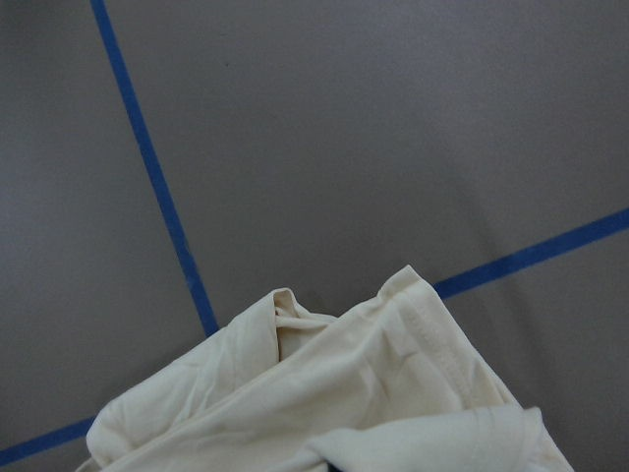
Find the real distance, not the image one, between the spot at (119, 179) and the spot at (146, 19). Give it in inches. 4.5 inches
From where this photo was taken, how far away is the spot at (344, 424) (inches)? 9.5 inches
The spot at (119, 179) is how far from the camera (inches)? 12.3 inches
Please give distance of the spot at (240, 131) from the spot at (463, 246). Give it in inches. 6.1 inches
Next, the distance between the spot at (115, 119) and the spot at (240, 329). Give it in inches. 6.8 inches
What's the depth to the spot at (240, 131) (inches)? 11.6 inches
